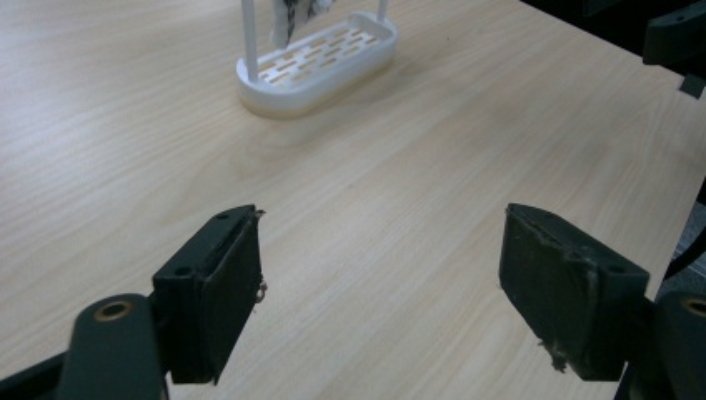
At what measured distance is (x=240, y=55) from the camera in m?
0.328

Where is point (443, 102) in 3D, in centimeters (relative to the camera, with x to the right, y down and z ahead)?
(8.1, -8.8, 32.4)

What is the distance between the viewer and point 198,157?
249 millimetres

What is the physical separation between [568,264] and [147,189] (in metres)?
0.234

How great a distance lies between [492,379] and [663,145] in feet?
0.955

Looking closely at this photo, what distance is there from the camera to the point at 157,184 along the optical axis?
0.231 metres

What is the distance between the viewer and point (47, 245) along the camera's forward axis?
19.7cm

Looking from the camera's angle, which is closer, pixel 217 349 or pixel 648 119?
pixel 217 349

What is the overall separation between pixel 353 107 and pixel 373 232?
0.405 feet

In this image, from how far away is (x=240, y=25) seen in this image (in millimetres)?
359

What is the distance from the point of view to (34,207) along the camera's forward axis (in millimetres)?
210

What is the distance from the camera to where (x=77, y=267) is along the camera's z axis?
19.2cm

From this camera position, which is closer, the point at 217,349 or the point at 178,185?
the point at 217,349

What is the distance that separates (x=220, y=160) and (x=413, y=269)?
0.149 metres

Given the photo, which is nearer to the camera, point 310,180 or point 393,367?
point 393,367

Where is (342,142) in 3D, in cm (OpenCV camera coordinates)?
(-0.8, -4.4, 27.6)

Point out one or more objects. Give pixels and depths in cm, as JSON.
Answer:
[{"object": "rack", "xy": [322, 62], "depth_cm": 31.8}]

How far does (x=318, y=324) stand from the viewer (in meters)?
0.190
